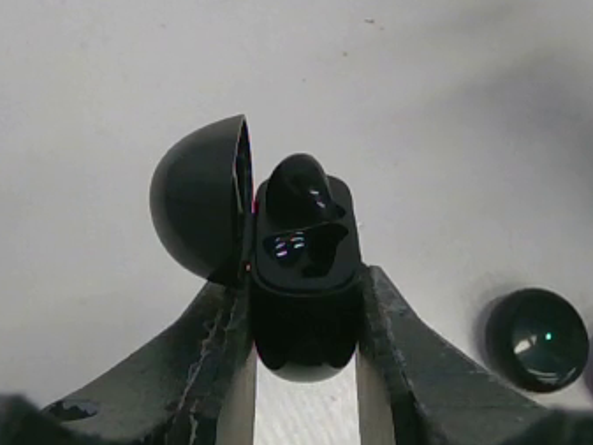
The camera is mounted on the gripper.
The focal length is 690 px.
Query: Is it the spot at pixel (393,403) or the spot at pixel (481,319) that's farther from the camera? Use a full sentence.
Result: Of the two, the spot at pixel (393,403) and the spot at pixel (481,319), the farther is the spot at pixel (481,319).
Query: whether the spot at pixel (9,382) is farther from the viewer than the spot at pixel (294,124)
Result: no
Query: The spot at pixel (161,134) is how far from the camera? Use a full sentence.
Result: In camera coordinates, the spot at pixel (161,134) has a depth of 333 mm.
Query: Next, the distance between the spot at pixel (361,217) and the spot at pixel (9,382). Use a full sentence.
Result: The spot at pixel (361,217) and the spot at pixel (9,382) are 172 mm apart.
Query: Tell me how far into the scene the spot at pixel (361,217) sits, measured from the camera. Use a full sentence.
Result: In this image, the depth of the spot at pixel (361,217) is roughly 339 mm.
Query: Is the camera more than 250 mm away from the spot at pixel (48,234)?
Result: yes
